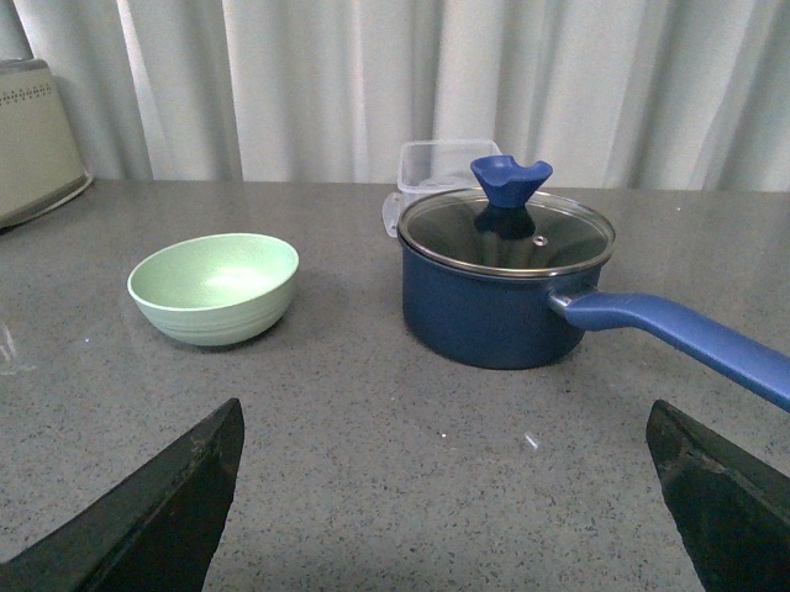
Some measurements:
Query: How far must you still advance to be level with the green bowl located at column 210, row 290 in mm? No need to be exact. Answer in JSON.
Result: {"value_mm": 320}
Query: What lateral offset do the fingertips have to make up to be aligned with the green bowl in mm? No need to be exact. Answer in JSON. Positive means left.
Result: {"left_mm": 180}
